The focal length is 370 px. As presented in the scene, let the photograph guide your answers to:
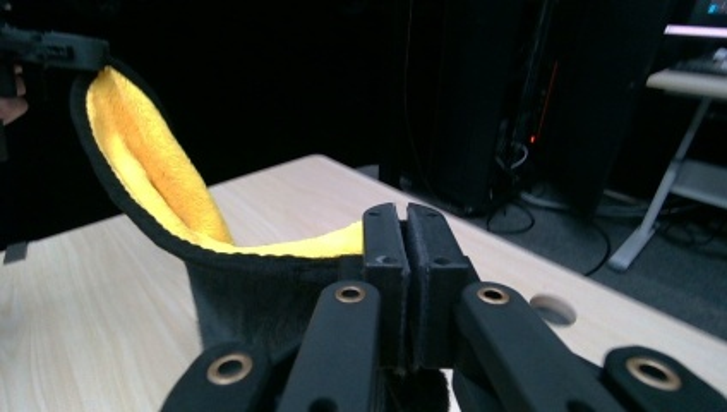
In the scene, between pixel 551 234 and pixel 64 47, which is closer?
pixel 64 47

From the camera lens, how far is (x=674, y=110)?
174.8cm

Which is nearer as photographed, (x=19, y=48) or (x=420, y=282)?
(x=420, y=282)

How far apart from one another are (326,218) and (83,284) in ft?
1.021

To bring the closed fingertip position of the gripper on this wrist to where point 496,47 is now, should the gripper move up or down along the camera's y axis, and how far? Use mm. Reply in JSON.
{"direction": "up", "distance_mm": 656}

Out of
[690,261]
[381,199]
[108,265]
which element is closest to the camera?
[108,265]

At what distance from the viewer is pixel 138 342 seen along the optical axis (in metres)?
0.365

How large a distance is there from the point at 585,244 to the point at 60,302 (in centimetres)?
191.1

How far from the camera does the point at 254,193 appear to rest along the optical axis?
2.066ft

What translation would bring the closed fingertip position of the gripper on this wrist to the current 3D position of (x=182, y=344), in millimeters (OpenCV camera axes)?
(-186, 130, 252)

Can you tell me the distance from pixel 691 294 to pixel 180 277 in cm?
184.2

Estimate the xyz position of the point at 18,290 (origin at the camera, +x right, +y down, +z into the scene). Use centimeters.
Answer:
(-39.4, 9.7, 42.4)

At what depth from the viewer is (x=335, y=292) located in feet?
0.222

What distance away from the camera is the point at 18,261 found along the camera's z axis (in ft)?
1.530

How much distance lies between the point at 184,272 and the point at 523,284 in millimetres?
413

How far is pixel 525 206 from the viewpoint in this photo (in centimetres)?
202.9

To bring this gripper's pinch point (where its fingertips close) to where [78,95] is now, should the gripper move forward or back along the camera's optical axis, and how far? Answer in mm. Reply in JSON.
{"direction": "forward", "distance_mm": 168}

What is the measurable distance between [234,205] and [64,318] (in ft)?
0.859

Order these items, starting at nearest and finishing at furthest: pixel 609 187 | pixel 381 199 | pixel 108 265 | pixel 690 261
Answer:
1. pixel 108 265
2. pixel 381 199
3. pixel 690 261
4. pixel 609 187

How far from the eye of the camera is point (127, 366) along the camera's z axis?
34.2 centimetres

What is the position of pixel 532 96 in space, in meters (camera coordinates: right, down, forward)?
(0.818, -0.524, 1.791)

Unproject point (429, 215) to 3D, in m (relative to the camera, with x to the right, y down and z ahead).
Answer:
(0.017, 0.003, 0.097)

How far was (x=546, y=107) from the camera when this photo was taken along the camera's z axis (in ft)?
6.180

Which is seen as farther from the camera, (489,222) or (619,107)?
(489,222)

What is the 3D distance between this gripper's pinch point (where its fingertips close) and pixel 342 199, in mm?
506

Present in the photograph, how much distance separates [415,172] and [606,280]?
0.975 metres

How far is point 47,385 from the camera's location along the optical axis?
325 millimetres
